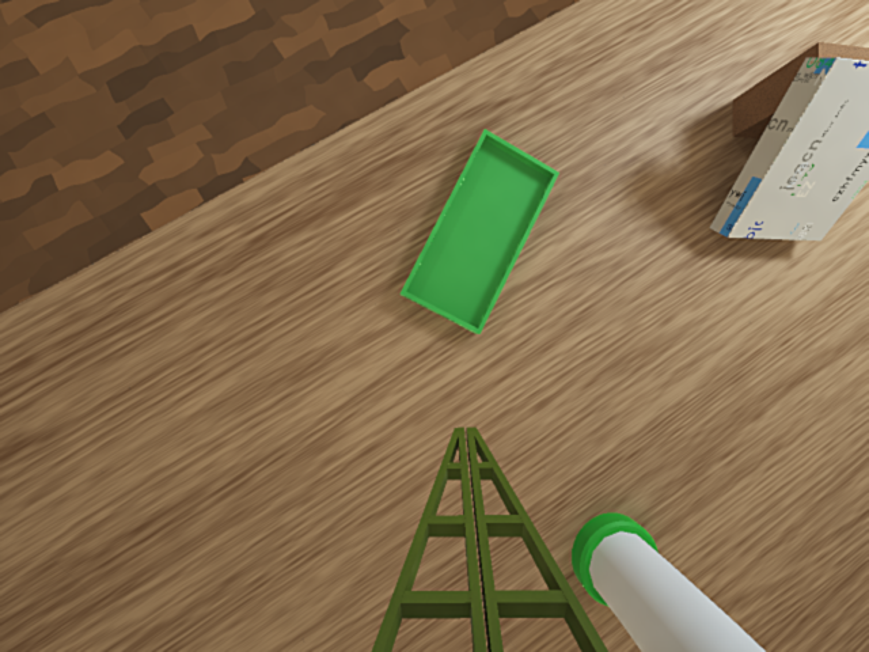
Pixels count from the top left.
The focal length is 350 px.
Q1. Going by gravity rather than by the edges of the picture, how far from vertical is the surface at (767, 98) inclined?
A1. 0°.

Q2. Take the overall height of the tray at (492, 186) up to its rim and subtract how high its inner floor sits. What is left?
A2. 1.0 cm.

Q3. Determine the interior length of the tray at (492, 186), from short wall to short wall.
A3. 18.1 cm.

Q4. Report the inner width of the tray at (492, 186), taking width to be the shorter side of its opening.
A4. 8.2 cm.

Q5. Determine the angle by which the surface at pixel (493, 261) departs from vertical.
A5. 90°.

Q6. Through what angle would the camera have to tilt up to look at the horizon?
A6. 83°.

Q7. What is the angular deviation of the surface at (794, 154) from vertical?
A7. 52°.

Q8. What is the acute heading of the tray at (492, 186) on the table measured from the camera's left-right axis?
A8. 63°.

